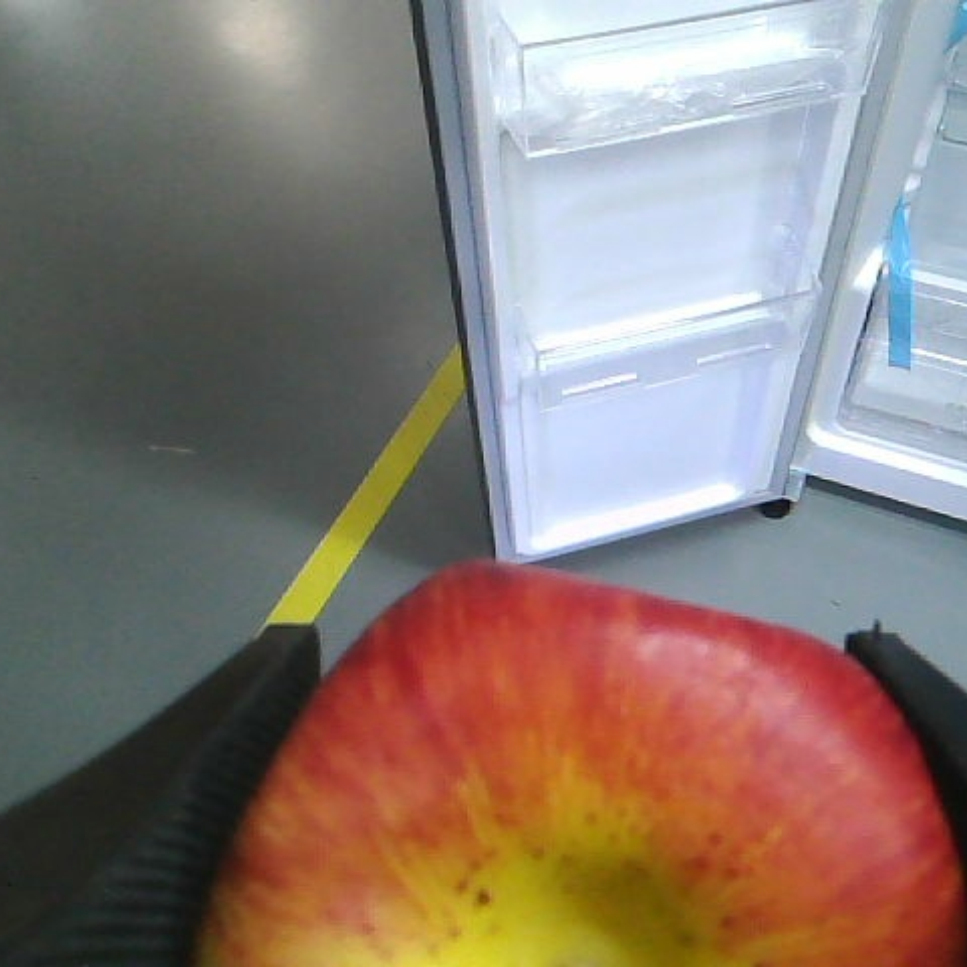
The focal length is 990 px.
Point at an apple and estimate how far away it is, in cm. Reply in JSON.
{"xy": [550, 770], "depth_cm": 8.5}
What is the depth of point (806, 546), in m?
1.33
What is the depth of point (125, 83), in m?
2.09
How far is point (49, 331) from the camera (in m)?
1.61
